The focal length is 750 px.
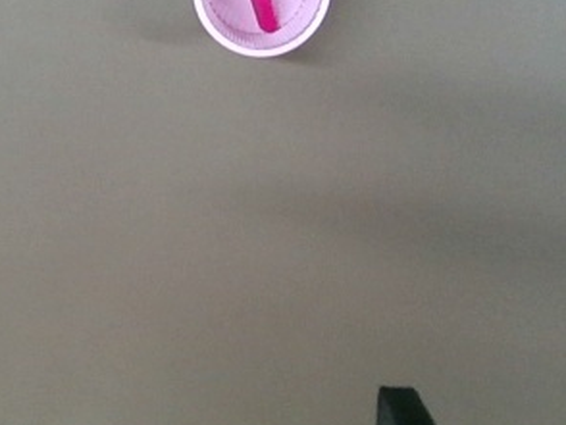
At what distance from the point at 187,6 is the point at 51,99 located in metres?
0.133

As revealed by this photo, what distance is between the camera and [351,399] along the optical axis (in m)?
0.687

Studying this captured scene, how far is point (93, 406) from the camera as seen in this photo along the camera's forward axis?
67.6 centimetres

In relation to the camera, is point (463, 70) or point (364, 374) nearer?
point (463, 70)

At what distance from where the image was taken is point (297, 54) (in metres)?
0.584

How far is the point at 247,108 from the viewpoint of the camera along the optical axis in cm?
59.5

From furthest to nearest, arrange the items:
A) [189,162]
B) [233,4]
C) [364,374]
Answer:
[364,374] > [189,162] > [233,4]

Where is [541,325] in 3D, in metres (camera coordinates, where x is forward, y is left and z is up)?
(0.674, -0.220, -0.095)

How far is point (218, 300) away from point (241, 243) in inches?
2.23

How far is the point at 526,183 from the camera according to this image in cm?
63.1

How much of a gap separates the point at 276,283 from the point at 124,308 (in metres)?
0.133

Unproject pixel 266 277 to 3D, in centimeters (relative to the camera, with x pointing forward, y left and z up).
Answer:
(64.4, 1.5, -5.4)

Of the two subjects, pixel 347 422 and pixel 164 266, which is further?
pixel 347 422

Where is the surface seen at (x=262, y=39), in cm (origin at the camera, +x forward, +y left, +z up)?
(54.5, 1.5, 12.8)

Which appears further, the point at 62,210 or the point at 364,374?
the point at 364,374

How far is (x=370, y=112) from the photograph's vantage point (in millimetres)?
603

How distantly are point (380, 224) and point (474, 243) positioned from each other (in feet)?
0.266

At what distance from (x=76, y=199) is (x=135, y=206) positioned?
5.0 centimetres

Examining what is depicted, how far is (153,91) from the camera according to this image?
0.585m

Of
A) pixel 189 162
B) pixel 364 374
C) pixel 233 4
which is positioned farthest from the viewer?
pixel 364 374

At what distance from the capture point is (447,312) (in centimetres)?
66.5

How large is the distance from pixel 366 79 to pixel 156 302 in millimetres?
259

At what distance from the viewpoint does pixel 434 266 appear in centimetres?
65.0
